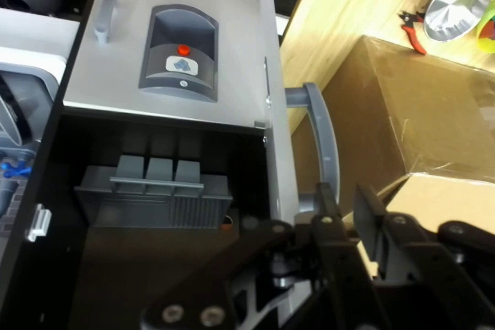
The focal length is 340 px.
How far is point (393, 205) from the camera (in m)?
0.58
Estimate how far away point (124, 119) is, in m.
0.44
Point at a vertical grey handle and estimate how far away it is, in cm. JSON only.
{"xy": [103, 38], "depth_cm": 47.5}
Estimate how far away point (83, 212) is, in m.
0.57
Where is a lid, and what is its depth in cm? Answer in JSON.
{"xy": [453, 15], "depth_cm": 61.6}
